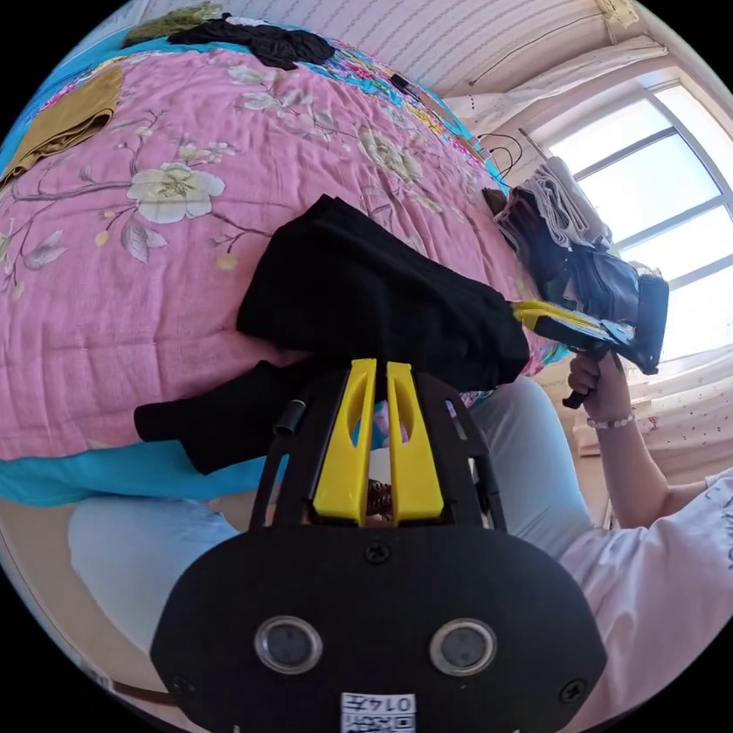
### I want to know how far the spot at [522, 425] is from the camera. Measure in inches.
The spot at [522, 425] sits about 18.2 in away.

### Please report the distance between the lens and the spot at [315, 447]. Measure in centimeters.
The depth is 7.8 cm.

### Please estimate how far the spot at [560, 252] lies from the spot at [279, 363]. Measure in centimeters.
Around 93.8 cm.

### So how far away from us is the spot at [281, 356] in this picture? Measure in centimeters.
I'd estimate 23.0 cm.

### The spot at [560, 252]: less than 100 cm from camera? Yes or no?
yes

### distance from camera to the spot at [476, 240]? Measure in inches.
21.1 in.

